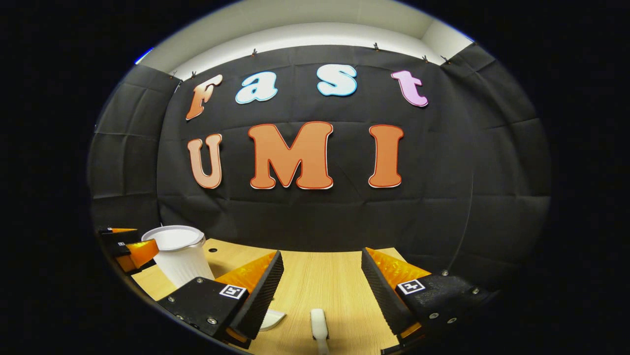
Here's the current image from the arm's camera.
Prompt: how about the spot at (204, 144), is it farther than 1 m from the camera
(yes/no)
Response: No

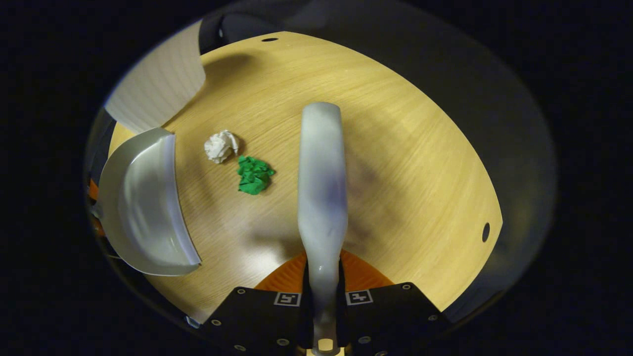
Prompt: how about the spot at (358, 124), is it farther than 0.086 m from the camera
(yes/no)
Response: Yes

